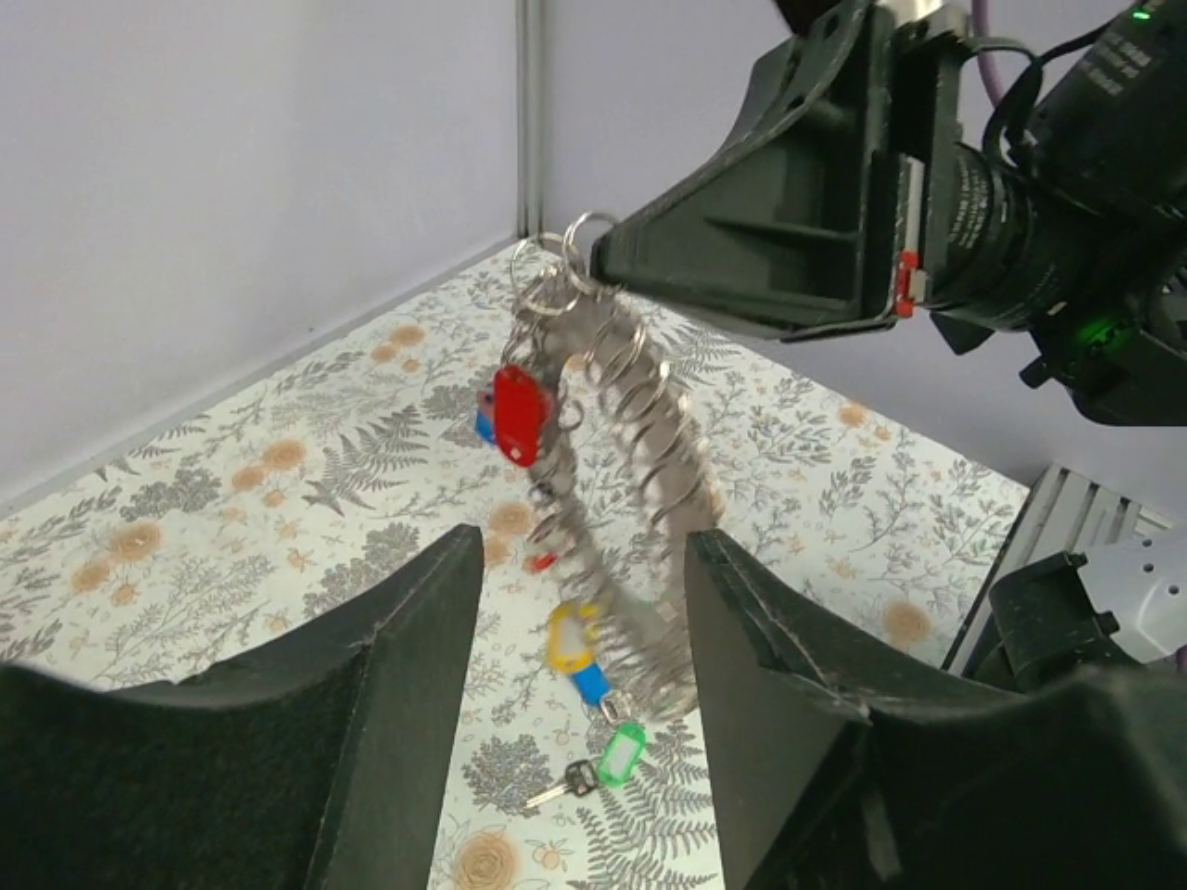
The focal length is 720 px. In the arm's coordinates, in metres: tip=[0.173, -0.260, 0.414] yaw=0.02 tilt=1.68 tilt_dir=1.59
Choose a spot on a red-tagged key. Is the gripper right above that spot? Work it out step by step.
Red-tagged key: at (518, 414)
Going straight down, the gripper lands: below the image
Offset right in the image: about -0.017 m
Offset up in the image: about 0.069 m
Image right, in the arm's axes = (cos(yaw), sin(yaw)) = (cos(0.02), sin(0.02)) = (1.000, 0.020)
Image up, in the arm's axes = (-sin(yaw), cos(yaw)) = (-0.020, 1.000)
Move = offset right * image right + offset up * image up = -0.017 * (1.000, 0.020) + 0.069 * (-0.020, 1.000) = (-0.018, 0.069) m
New position = tip + move = (0.173, -0.260) + (-0.018, 0.069) = (0.155, -0.191) m
Length of the move = sqrt((-0.018)^2 + 0.069^2) = 0.071 m
Lined up (within 0.02 m)? 0.071 >= 0.02, so no
